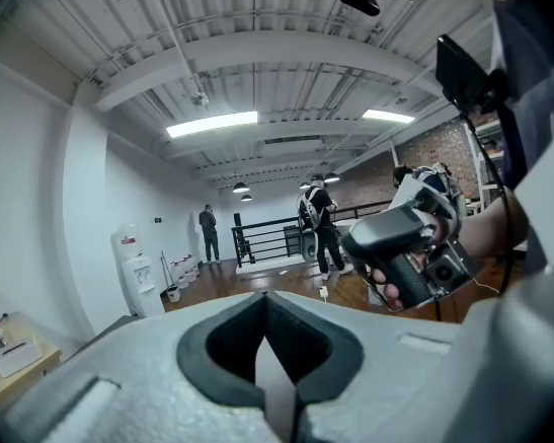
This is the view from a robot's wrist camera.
The depth of the surface at (345, 145) is 3.87 meters.
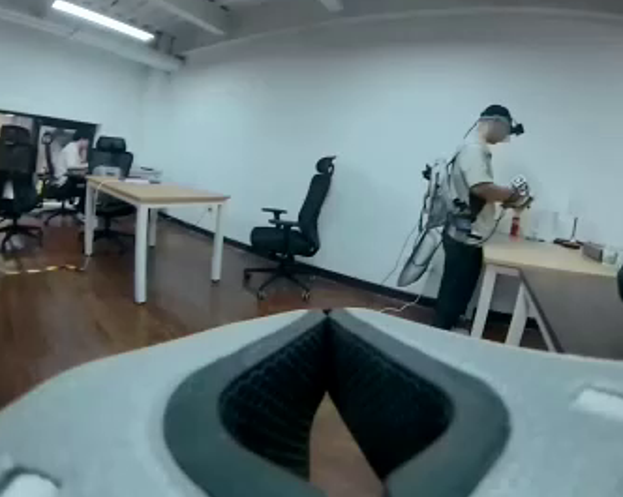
The depth of the surface at (316, 182) is 2.34 meters.
